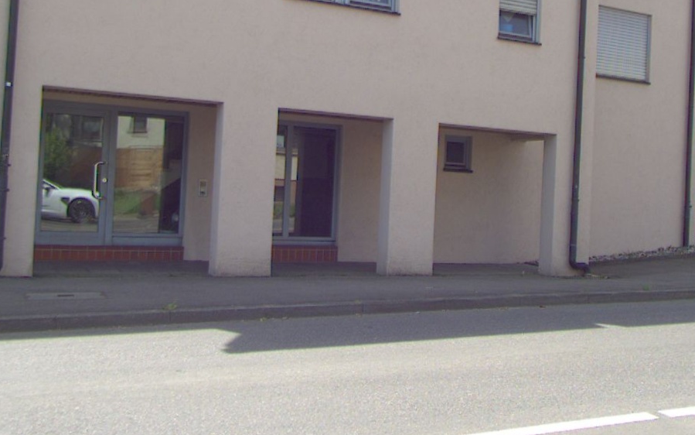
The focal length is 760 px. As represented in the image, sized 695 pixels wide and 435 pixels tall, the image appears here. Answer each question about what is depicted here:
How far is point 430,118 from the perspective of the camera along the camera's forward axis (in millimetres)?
11458

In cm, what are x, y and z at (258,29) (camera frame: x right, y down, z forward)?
(-120, -245, 1015)

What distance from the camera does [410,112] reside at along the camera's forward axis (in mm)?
11299

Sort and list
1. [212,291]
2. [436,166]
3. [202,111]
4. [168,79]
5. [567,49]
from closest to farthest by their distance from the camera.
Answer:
1. [212,291]
2. [168,79]
3. [202,111]
4. [567,49]
5. [436,166]

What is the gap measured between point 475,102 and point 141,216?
702cm

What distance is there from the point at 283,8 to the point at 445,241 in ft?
17.7

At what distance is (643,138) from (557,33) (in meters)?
4.46

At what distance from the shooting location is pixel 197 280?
8.87 meters

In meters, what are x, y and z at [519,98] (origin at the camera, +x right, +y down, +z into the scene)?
(2.74, -1.83, 12.18)

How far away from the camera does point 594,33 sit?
12.8 m

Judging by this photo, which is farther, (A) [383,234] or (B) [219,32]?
(A) [383,234]

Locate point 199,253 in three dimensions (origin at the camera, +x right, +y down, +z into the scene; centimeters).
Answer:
(-230, 53, 1179)

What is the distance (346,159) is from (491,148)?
3011mm

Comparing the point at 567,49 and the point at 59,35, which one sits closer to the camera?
the point at 59,35

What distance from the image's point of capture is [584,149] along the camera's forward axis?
1285cm

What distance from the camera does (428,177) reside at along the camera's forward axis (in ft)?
37.7

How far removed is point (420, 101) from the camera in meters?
11.3

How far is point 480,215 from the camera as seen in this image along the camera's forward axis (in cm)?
1410

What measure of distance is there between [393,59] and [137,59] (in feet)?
12.2

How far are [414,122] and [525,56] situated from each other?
2.33 meters

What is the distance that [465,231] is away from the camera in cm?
1398

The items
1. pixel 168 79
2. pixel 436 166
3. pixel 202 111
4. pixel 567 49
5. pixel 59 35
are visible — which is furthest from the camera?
pixel 436 166

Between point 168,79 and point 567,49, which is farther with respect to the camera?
point 567,49
